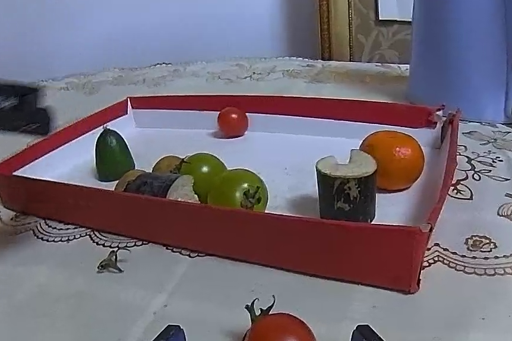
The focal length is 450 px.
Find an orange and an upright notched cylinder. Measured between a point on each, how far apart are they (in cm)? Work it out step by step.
Orange: at (393, 159), depth ≈ 26.8 cm
Upright notched cylinder: at (347, 188), depth ≈ 23.5 cm
Gap across the image ≈ 4.2 cm
Depth gap = 26.8 - 23.5 = 3.3 cm
Straight-line distance = √(gap across the image² + depth gap²) = √(4.2² + 3.3²) = 5.3 cm
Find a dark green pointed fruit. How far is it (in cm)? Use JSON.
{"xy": [114, 155], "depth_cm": 32.0}
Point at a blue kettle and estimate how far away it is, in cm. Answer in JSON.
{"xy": [482, 16], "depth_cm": 35.7}
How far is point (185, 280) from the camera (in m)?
0.219
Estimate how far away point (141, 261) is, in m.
0.236
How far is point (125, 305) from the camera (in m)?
0.206
